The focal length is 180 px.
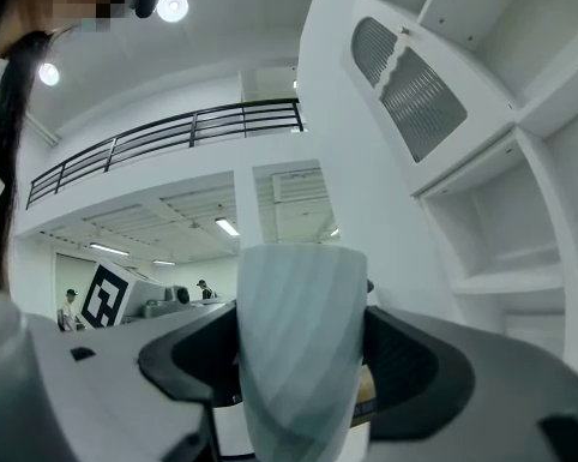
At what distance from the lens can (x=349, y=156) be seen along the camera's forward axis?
1218 millimetres

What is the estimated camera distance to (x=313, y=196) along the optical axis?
315.4 cm

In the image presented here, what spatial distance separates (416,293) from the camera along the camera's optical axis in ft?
2.431

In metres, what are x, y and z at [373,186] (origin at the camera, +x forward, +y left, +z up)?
(0.995, -0.504, 0.263)

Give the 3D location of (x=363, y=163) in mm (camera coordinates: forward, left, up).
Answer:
(1044, -472, 423)

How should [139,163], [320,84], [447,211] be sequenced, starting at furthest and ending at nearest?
1. [139,163]
2. [320,84]
3. [447,211]

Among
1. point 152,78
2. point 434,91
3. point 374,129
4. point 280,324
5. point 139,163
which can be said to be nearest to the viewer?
point 280,324

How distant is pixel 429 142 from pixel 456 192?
17.7 cm

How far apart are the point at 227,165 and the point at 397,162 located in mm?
1842

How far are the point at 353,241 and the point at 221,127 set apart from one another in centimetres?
231.0

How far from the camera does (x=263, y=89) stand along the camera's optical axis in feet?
10.470

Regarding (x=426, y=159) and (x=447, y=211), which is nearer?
(x=426, y=159)

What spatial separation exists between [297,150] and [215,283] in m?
5.686

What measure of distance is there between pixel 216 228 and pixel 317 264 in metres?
4.221

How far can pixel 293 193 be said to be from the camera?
2932 mm

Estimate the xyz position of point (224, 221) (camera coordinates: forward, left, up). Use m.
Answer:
(3.199, 1.167, 0.168)

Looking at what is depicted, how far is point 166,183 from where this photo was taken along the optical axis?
183.0 cm

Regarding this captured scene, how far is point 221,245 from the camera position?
5122 millimetres

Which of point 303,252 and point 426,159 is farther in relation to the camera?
point 426,159

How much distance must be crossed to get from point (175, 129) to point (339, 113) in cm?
235.9

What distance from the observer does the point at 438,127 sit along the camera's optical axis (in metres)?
0.276

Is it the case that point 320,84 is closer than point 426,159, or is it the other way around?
point 426,159

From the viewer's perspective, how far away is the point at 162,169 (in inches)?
73.00
